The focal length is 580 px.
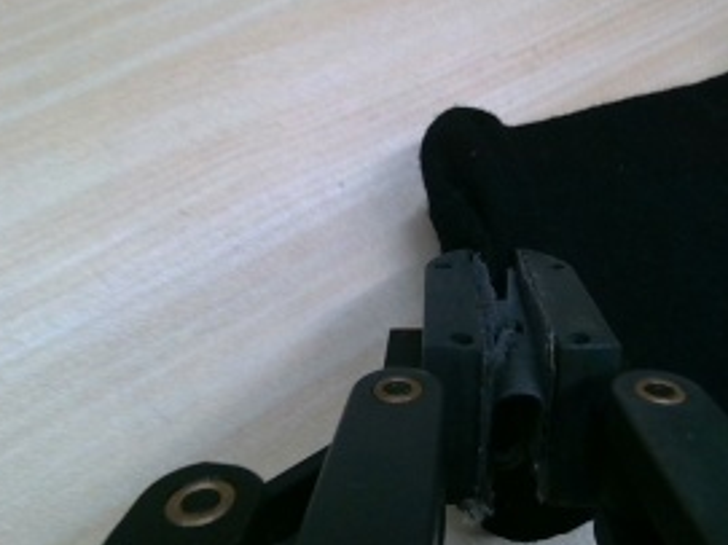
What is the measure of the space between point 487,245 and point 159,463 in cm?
6.8

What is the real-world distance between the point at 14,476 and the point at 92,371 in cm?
2.0

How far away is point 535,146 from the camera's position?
0.123 m

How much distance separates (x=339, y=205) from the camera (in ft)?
0.417

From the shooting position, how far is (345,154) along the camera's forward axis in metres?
0.132

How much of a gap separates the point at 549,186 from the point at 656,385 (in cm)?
5.9

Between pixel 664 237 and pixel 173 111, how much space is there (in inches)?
4.29

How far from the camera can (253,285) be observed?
11.9cm

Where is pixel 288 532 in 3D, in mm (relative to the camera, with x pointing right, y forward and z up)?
(-8, 66, -29)

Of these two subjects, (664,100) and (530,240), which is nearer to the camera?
(530,240)

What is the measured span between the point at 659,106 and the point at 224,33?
0.354 ft

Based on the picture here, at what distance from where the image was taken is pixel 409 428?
63 mm

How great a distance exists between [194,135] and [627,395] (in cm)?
10.4

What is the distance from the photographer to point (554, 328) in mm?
76

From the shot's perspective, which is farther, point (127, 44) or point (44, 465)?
point (127, 44)

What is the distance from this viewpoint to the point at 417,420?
65 millimetres

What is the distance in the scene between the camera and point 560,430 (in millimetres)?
74

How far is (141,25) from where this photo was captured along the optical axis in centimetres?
14.2

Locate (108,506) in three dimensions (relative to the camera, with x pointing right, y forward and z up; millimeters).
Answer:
(-42, 103, -39)

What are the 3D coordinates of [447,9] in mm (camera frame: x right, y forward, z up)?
(22, 151, 70)
